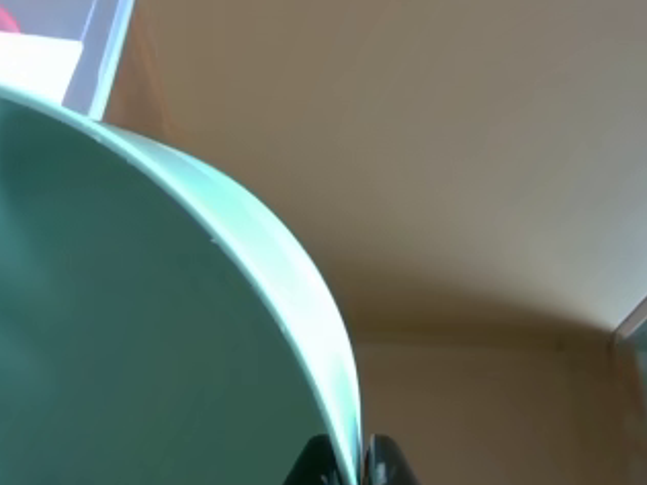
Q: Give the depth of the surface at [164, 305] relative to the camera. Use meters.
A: Roughly 0.134 meters.
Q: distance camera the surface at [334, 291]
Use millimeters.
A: Roughly 1095 millimeters.
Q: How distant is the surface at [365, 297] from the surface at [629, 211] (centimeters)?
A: Roughly 43.1 centimeters.
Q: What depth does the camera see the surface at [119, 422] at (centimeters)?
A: Roughly 14.3 centimeters.
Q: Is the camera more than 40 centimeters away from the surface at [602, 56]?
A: Yes.
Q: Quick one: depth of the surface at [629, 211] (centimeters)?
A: Roughly 88.9 centimeters.
